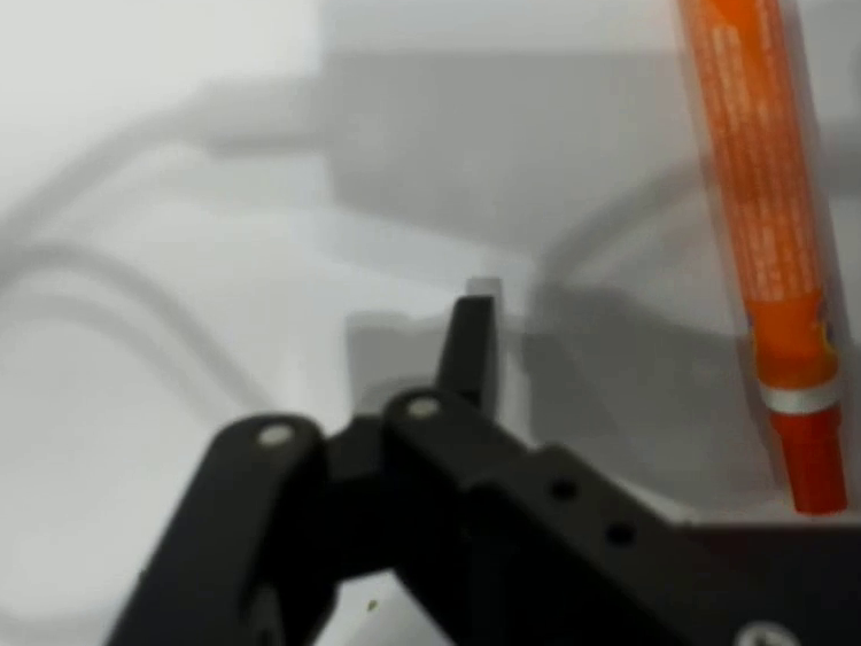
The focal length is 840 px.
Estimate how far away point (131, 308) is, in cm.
18.6
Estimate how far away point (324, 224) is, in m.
0.18
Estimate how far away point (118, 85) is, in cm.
16.9
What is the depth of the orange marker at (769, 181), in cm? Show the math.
Actual span ~ 1.8 cm
Edges: (716, 192), (810, 174)
Span in pixels = sqrt((810 - 716)**2 + (192 - 174)**2) = 96 px
Depth = focal length * actual span / span in pixels = 840 * 1.8 / 96 = 15.8 cm
